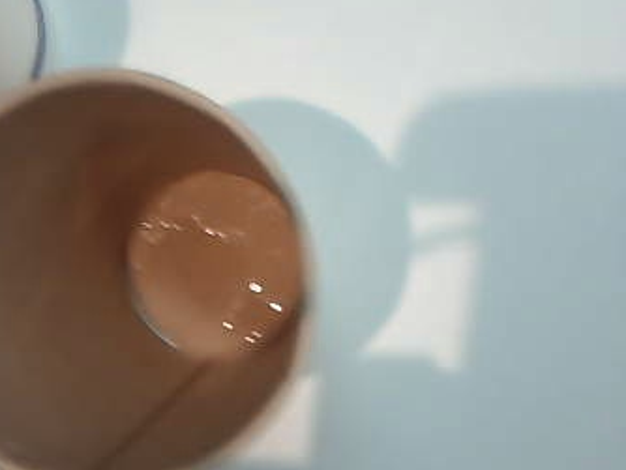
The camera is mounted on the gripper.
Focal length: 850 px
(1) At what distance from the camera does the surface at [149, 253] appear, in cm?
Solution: Roughly 23.7cm.
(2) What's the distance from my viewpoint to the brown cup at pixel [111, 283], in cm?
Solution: Roughly 22.6cm.
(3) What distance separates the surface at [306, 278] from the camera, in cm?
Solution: Roughly 14.6cm.
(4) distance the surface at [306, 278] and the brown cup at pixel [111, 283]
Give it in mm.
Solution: Roughly 96mm.
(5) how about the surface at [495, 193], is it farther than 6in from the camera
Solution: Yes.
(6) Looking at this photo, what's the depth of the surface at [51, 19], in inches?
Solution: Roughly 9.4in.
